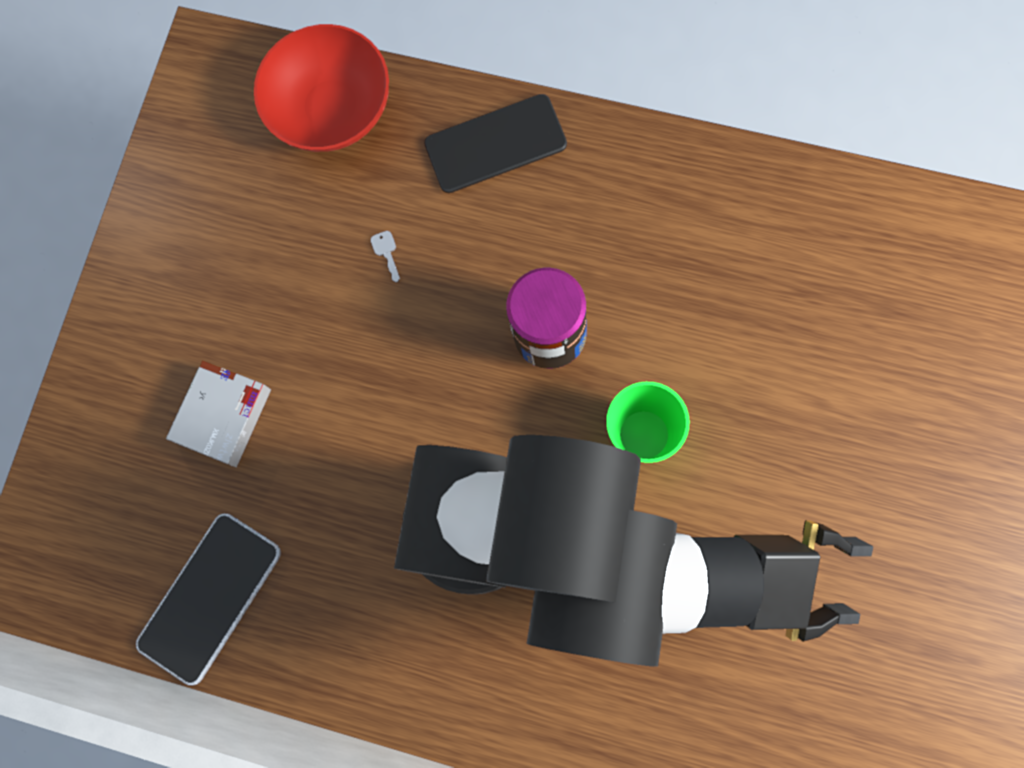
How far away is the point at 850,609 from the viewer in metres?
0.921

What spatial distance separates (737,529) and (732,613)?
0.221 metres

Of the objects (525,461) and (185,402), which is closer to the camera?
(525,461)

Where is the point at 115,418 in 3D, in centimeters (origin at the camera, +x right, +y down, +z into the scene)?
(-41.1, 3.6, 112.1)

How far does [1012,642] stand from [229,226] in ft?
2.906

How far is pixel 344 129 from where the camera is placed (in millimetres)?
1167

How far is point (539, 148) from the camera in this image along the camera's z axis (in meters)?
1.143

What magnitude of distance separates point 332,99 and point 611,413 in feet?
1.553

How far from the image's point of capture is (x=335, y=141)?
115.8 centimetres

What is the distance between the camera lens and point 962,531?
1.038 m

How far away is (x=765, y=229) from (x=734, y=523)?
30.5 centimetres

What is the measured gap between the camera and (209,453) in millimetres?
1078

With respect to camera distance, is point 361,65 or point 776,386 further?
point 361,65

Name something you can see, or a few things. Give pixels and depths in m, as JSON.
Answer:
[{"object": "box", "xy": [219, 413], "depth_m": 1.086}, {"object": "can", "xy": [547, 317], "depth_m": 0.998}]

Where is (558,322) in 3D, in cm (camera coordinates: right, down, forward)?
(4.3, -5.7, 99.6)

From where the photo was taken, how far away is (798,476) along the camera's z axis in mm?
1060

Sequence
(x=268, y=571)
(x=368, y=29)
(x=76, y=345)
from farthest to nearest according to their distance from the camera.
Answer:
(x=368, y=29) > (x=76, y=345) > (x=268, y=571)

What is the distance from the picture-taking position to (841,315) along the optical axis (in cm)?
109.1
